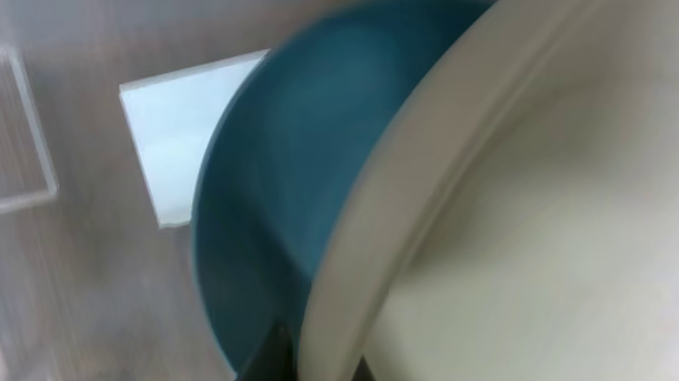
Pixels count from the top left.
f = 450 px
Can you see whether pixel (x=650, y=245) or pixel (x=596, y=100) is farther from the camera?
Pixel (x=650, y=245)
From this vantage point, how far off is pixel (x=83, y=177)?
20.7 centimeters
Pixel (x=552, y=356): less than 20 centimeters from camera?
Yes
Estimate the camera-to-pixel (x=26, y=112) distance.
19.8 centimeters
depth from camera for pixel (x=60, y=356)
21.3 centimeters
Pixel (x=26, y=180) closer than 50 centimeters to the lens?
Yes
